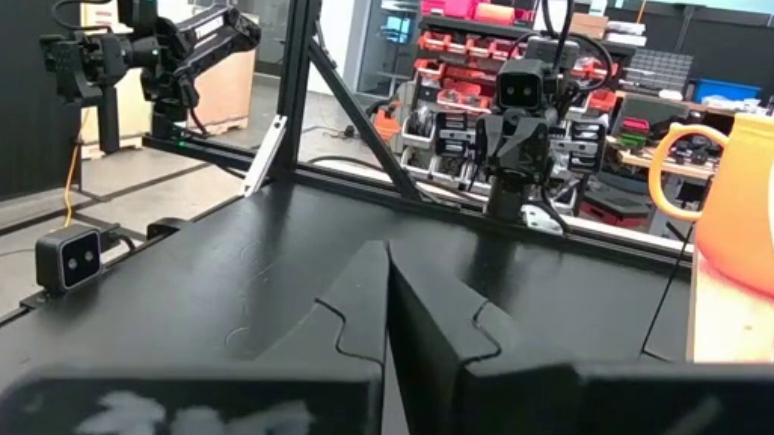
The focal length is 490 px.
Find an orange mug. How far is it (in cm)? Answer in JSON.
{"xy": [750, 216], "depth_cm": 25.8}
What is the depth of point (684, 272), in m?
0.628
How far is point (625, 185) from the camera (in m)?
2.326
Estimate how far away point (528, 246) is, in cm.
65.4
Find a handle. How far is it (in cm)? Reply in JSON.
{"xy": [681, 130], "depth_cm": 30.6}
